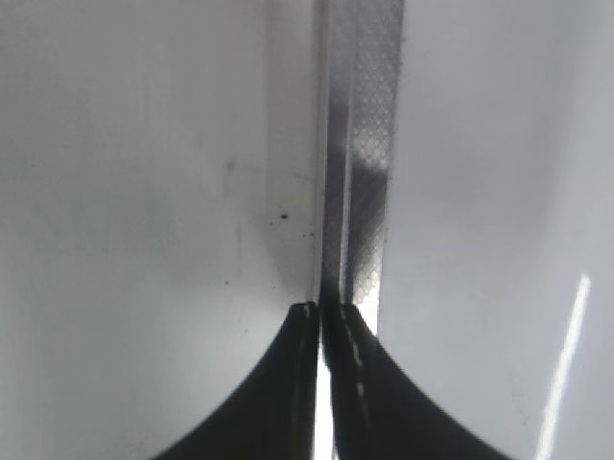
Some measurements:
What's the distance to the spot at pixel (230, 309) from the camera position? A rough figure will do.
0.13 m from the camera.
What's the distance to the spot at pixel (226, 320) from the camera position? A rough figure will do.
0.13 m from the camera.
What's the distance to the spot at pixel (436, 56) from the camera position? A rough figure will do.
0.11 m from the camera.
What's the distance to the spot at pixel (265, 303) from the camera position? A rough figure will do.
0.13 m from the camera.
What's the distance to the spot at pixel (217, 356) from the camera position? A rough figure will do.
0.13 m from the camera.
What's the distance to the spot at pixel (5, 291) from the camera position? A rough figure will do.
0.13 m from the camera.
